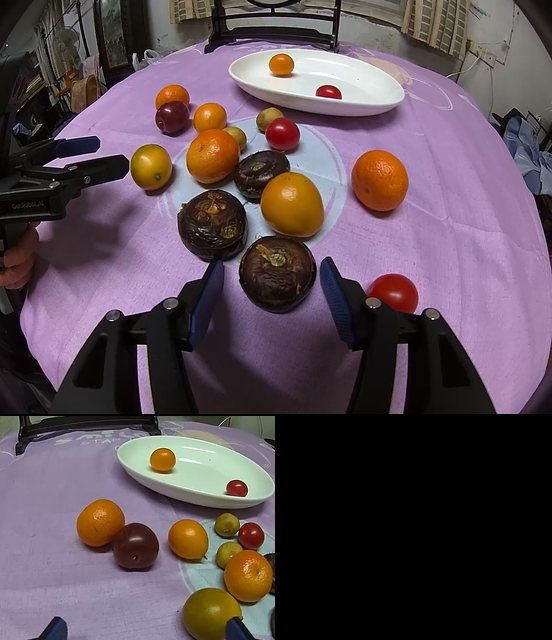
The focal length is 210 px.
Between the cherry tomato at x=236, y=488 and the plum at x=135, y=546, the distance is 177 millimetres.
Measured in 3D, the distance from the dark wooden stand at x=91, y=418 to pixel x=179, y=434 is 235 millimetres.
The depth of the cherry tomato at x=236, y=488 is 257 millimetres.
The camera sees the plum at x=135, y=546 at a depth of 163 millimetres.
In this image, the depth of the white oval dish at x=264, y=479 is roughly 306 millimetres.
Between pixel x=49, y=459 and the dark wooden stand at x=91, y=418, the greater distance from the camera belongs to the dark wooden stand at x=91, y=418.
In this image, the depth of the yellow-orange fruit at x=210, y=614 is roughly 116 millimetres.
